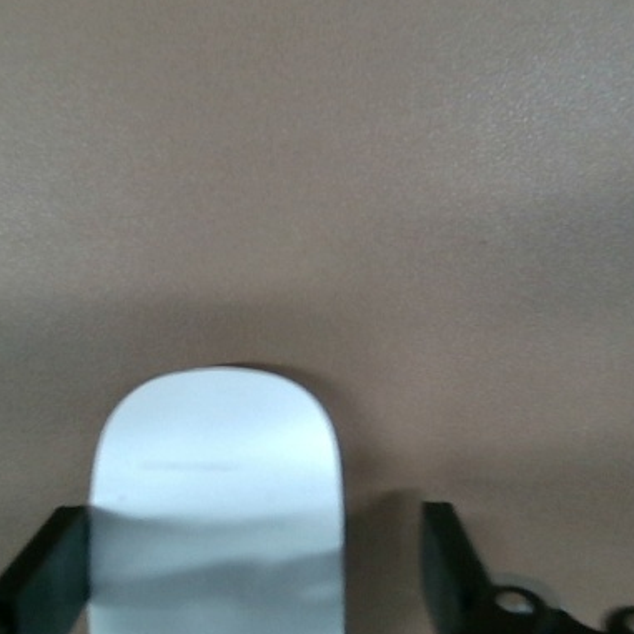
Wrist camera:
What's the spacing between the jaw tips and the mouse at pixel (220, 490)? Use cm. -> ~3.4 centimetres
